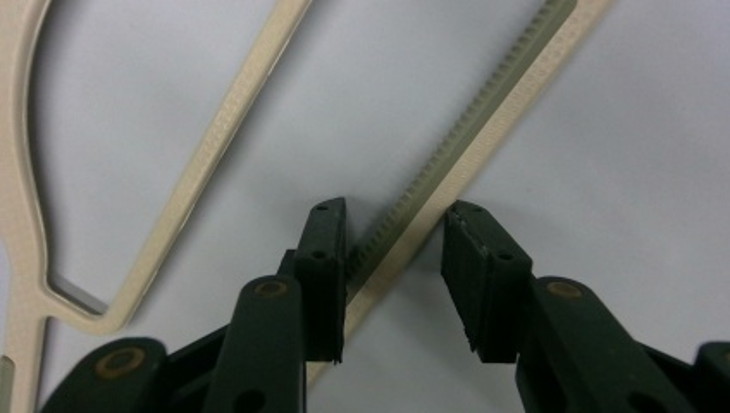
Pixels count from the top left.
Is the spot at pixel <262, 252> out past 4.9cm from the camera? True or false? true
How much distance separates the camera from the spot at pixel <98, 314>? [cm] That's 11.0cm.
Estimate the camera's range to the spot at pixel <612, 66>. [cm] Somewhere near 9.5cm.
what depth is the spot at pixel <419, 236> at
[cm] About 10.1cm from the camera.
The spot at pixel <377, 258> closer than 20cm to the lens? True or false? true
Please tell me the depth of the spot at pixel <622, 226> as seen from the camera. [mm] Maybe 107mm.
